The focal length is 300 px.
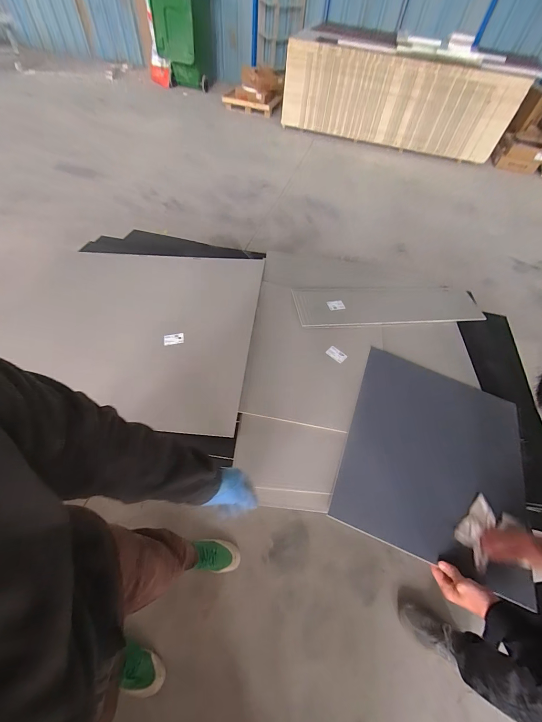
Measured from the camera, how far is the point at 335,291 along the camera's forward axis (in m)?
1.111

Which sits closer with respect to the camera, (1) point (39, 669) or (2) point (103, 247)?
(1) point (39, 669)

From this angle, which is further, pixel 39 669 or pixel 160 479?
pixel 160 479

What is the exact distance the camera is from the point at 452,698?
1.002 m

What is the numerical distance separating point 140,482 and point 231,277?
1028 millimetres

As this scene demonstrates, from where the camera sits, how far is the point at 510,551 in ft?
2.166

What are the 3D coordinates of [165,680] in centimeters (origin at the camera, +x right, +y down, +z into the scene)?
(-34.2, 103.7, 96.6)

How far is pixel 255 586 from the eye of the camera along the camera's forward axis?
1.115 meters

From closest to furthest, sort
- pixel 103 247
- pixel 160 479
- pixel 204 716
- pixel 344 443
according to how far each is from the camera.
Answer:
pixel 160 479 → pixel 344 443 → pixel 204 716 → pixel 103 247

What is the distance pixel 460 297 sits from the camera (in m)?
1.253

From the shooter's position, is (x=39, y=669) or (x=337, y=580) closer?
(x=39, y=669)

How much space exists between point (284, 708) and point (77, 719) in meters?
1.159

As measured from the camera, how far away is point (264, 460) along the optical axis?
76.6 cm

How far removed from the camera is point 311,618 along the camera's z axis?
109.1 cm

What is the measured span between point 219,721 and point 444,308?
160.4cm

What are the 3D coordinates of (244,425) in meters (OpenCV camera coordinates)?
(-0.073, 0.175, 0.811)

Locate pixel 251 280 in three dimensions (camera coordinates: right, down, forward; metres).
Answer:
(-0.085, -0.344, 1.271)

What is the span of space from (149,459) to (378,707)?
1240 millimetres

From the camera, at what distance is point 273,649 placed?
3.380 feet

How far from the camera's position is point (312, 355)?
0.989 metres

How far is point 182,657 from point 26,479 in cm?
122.7

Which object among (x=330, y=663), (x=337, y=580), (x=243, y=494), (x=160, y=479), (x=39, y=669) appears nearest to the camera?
(x=39, y=669)

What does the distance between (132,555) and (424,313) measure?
3.907 feet
